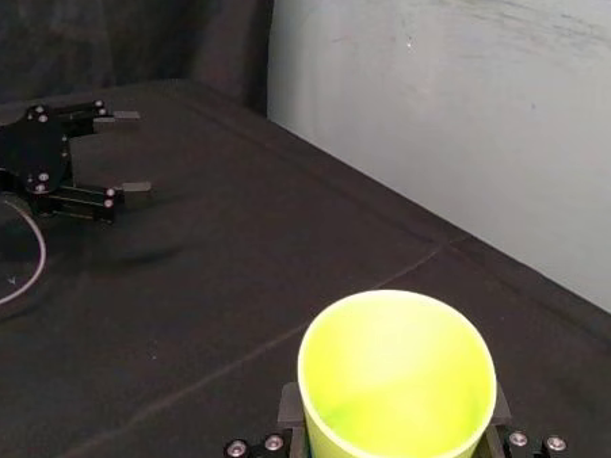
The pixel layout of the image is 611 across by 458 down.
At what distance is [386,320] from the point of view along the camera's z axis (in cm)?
17.6

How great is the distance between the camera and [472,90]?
769mm

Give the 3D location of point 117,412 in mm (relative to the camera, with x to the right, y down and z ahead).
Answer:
(-114, 112, 334)

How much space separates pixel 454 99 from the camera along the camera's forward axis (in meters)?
0.801

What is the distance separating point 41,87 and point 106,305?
514 millimetres

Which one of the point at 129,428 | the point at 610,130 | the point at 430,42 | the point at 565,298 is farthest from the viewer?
the point at 430,42

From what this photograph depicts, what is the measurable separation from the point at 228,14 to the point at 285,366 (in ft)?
2.400

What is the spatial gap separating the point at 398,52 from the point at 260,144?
0.343 meters

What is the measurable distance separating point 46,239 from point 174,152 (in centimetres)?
19.7

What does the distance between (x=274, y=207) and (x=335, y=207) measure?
0.061 metres

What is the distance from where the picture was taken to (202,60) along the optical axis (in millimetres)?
934

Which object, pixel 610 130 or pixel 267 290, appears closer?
pixel 267 290

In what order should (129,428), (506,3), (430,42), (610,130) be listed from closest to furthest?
(129,428) → (610,130) → (506,3) → (430,42)

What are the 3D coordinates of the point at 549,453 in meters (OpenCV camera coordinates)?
(0.069, 0.064, 0.144)

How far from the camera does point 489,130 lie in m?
0.764

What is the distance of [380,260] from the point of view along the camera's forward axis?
469 mm

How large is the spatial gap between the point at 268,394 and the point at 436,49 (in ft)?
2.084

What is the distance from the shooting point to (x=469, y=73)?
2.512 ft

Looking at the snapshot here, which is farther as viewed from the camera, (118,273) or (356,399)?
(118,273)

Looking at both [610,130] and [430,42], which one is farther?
[430,42]

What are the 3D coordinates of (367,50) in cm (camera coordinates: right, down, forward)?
(11.0, -31.2, 93.1)

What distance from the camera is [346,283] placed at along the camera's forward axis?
0.441 meters

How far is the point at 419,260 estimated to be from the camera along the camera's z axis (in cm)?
46.9
